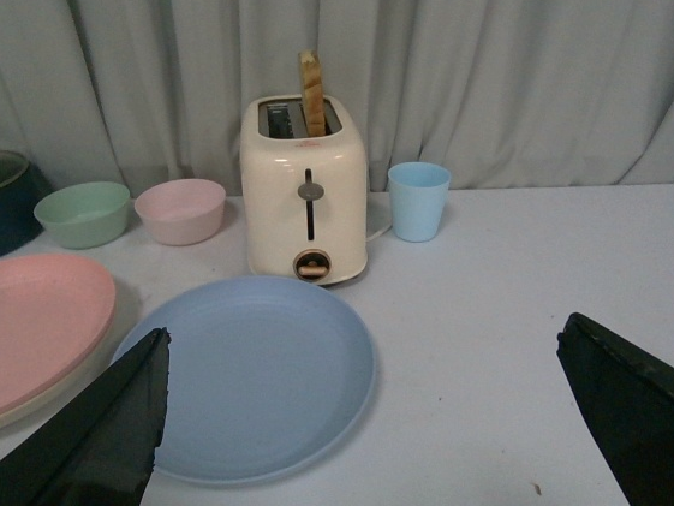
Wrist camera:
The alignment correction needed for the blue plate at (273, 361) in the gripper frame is 4.0 centimetres to the left and 25.8 centimetres down.
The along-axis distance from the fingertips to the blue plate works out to 23.9 centimetres.
